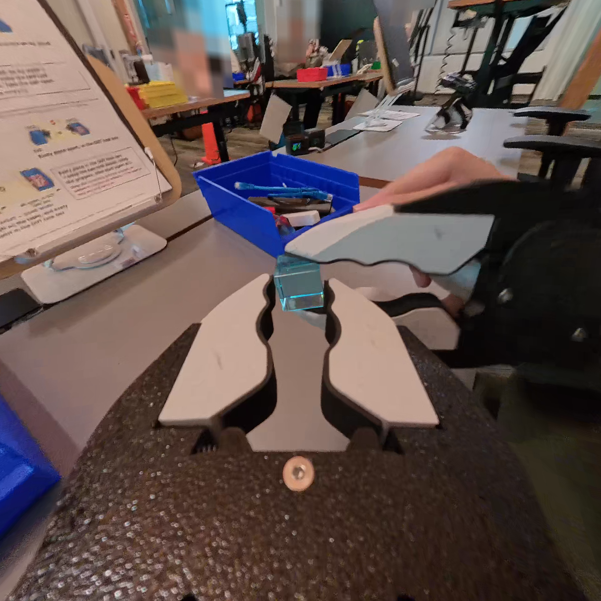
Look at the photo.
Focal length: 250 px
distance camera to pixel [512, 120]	1.117m.
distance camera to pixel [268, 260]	0.473m.
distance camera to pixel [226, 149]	2.340m.
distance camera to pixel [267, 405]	0.072m.
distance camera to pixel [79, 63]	0.382m.
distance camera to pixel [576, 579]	0.143m.
